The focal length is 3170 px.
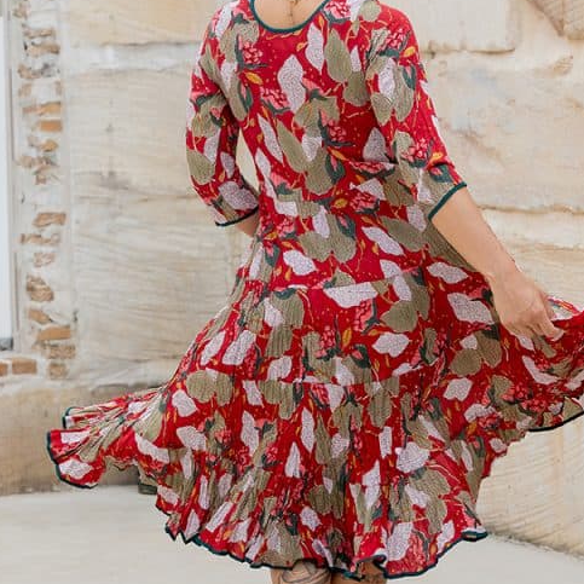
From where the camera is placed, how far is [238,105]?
18.2ft

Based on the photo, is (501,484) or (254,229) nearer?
(254,229)

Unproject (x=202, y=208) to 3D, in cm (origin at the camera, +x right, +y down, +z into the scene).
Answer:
(-27, -26, 974)

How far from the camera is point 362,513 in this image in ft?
17.9

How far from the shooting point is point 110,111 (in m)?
9.53

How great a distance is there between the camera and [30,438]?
374 inches

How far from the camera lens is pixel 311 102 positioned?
5365 mm

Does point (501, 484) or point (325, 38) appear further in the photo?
point (501, 484)

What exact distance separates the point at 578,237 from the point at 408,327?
8.14 feet

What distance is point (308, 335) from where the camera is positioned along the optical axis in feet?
18.0

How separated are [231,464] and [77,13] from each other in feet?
13.2

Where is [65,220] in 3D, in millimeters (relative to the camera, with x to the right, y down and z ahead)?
(-676, -213, 9507)

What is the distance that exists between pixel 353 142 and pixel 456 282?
1.08 feet

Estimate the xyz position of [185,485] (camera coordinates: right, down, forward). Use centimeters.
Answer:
(-19, 35, 570)

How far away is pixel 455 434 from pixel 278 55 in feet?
2.50

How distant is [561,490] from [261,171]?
2.77 metres

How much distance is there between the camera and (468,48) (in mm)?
8345

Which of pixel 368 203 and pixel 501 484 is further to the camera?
pixel 501 484

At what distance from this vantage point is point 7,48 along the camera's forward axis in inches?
373

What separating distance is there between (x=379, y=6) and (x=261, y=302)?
1.93ft

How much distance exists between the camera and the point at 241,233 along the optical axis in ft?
31.9
